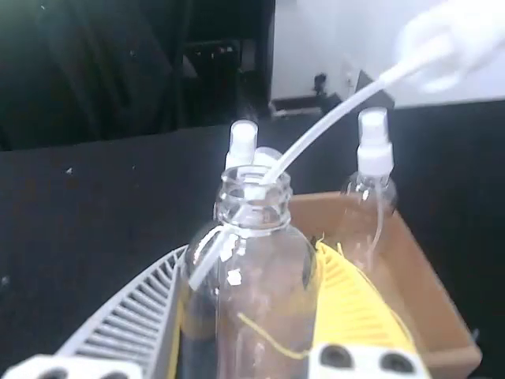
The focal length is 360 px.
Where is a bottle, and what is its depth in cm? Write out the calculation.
Location: (368, 189)
Edges: (345, 183), (396, 196)
Apparent span = sqrt((396 - 345)^2 + (196 - 183)^2) = 53 px
Real span ≈ 3.9 cm
Depth = focal length * real span / apparent span = 360 * 3.9 / 53 = 26.5 cm
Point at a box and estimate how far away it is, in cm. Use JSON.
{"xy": [404, 276], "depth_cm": 29.9}
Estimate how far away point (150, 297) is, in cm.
9.7
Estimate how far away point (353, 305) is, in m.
0.10
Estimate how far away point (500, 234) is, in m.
0.36
